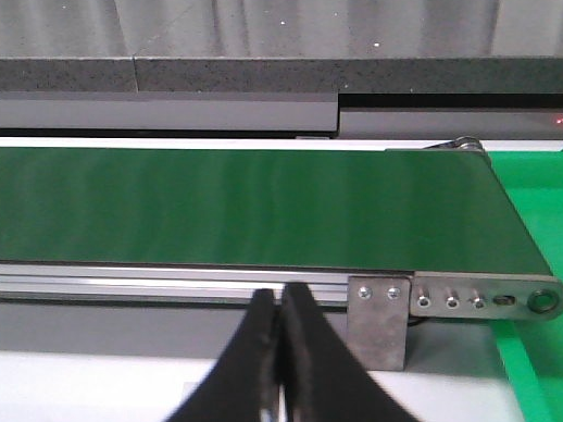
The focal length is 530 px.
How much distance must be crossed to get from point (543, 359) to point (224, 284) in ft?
0.627

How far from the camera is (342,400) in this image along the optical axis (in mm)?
73

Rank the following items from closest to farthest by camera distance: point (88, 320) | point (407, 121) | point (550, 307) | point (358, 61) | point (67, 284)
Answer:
1. point (550, 307)
2. point (67, 284)
3. point (88, 320)
4. point (358, 61)
5. point (407, 121)

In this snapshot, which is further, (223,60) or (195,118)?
(195,118)

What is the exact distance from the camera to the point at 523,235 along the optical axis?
31.1 cm

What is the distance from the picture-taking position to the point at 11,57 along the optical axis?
0.571 metres

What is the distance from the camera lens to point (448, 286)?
0.284 m

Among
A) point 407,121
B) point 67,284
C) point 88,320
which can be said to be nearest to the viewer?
point 67,284

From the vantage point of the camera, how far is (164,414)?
0.304m

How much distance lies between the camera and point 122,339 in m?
0.352

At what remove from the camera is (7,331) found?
362 millimetres

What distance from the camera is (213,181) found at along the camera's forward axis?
0.383 m

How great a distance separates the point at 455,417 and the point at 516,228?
0.112m

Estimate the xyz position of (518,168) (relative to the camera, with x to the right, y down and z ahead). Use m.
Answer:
(0.212, -0.039, 0.475)

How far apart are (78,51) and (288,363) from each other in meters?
0.580

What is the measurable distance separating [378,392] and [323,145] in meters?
0.521

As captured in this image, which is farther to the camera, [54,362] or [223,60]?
[223,60]

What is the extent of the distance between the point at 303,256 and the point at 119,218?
12.7 centimetres

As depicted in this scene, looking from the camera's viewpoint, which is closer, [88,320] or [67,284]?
[67,284]

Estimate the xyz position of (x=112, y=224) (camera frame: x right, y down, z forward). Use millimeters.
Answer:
(-107, 8, 340)

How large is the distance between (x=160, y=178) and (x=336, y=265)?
16.0 centimetres

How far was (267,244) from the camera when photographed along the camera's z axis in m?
0.315

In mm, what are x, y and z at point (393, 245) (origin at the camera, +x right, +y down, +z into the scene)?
(65, 20, 308)
